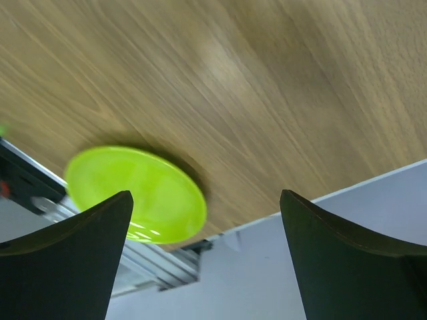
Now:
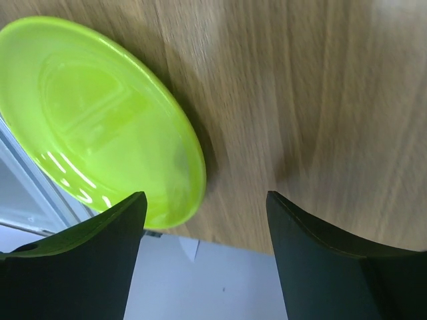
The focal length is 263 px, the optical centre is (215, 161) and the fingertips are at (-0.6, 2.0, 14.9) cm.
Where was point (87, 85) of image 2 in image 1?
[115, 172]
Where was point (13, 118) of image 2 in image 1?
[82, 204]
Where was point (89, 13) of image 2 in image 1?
[100, 138]
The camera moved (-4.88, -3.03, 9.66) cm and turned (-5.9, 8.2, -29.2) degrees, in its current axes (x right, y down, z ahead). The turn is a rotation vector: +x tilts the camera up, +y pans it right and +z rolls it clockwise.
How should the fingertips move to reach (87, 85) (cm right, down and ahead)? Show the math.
Same point in image 1: (115, 172)
Lens distortion: small
Without the rotation = (115, 172) rotated by (5.9, -8.2, 29.2) degrees = (84, 82)
Parallax in x = 84 - 87 = -3 px, too small to triangulate
Depth by eye: about 15.4 cm
Right of the camera = (x - centre x) * depth / focal length = (87 - 215) * 15.4 / 263 = -7.5 cm
Down from the camera = (y - centre y) * depth / focal length = (85 - 161) * 15.4 / 263 = -4.5 cm
From the fingertips = (right, down, depth) - fingertips = (-7.5, -4.5, 15.4) - (-0.6, 2.0, 14.9) = (-6.9, -6.5, 0.5) cm
Between the fingers? no
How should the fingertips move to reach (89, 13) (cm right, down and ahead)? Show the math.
Same point in image 1: (100, 138)
Lens distortion: small
Without the rotation = (100, 138) rotated by (5.9, -8.2, 29.2) degrees = (86, 40)
Parallax in y = 40 - 13 = 27 px
Pixels from centre = 40 - 161 = -121 px
Depth = (focal length * move down - pixels from centre * move ahead) / parallax = (263 * (-3.03) - (-121) * 9.66) / 27 = (-796.89 - (-1168.86)) / 27 = 371.97 / 27 = 13.8 cm
Right of the camera: about -6.7 cm
Down from the camera: about -7.9 cm
From the fingertips = (right, down, depth) - fingertips = (-6.7, -7.9, 13.8) - (-0.6, 2.0, 14.9) = (-6.1, -9.9, -1.1) cm
Between the fingers? no
